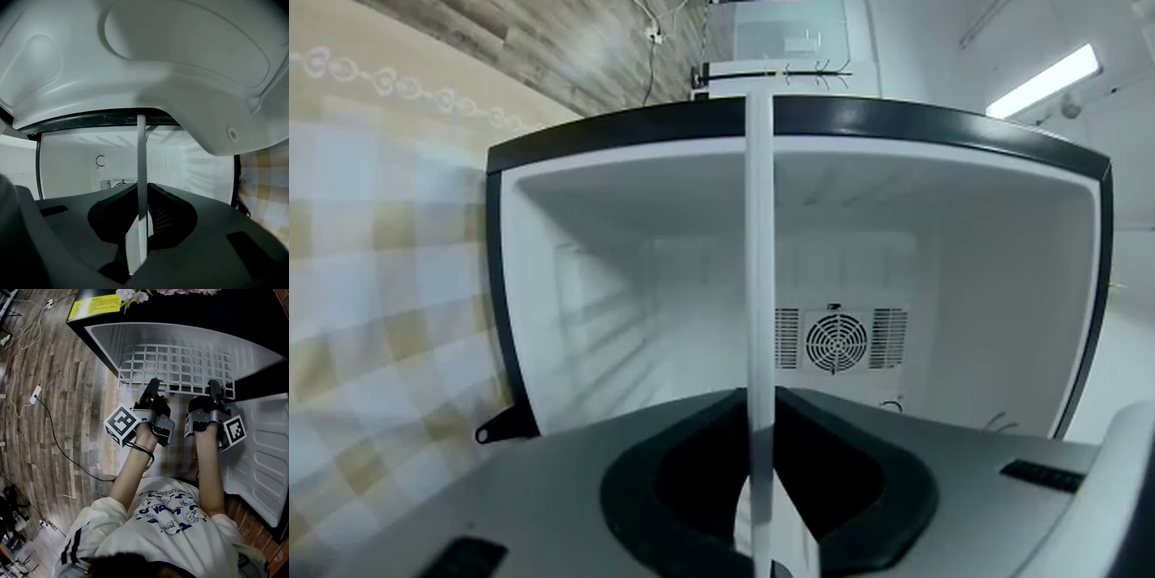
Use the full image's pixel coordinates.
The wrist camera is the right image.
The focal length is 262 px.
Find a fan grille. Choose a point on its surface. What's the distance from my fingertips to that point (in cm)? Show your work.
Where the fingertips would meet: pixel (775, 374), depth ≈ 11.0 cm
Fan grille: pixel (840, 339), depth ≈ 23.0 cm
Ahead = object depth − fingertip depth = 23.0 − 11.0 = 12.0 cm
Right of the fingertips ≈ 6.8 cm
Down from the fingertips ≈ 2.6 cm
Total distance = √(ahead² + right² + down²) = √(12.0² + 6.8² + 2.6²) = 14.0 cm
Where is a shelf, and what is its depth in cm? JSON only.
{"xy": [758, 332], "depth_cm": 8.5}
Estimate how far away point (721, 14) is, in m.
2.846
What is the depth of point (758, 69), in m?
2.772
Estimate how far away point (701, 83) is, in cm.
273.3
